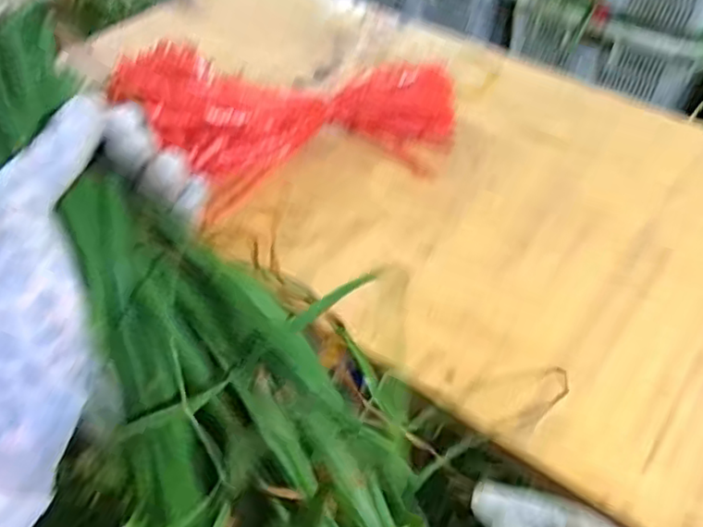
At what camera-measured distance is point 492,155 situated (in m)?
0.650

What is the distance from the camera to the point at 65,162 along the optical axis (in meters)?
0.277

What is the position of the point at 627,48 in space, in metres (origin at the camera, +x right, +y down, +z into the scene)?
(0.619, -0.482, 1.463)

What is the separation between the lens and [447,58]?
2.599 feet

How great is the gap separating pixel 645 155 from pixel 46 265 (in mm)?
564

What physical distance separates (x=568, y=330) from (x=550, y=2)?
126.0cm

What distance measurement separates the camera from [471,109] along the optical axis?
71.6 centimetres

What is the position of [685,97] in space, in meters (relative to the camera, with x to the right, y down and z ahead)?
(0.759, -0.377, 1.482)

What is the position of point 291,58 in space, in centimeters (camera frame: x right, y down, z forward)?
(-7.2, -24.9, 79.3)

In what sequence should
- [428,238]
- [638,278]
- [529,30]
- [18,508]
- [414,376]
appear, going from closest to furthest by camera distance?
[18,508] < [414,376] < [638,278] < [428,238] < [529,30]

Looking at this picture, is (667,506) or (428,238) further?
(428,238)

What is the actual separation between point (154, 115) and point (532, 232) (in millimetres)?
349

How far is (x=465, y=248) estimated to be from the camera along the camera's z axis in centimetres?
57.3

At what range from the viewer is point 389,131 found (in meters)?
0.668

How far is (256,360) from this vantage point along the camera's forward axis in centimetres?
28.2

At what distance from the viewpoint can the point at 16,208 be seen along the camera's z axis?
26.3 centimetres

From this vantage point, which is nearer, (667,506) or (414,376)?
(667,506)

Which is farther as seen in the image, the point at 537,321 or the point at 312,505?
the point at 537,321

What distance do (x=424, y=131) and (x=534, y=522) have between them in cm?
44.7

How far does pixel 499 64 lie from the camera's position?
30.88 inches

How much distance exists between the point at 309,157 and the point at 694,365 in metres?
0.379

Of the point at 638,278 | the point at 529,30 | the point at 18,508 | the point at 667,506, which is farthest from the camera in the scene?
the point at 529,30

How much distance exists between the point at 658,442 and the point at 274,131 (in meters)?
0.426
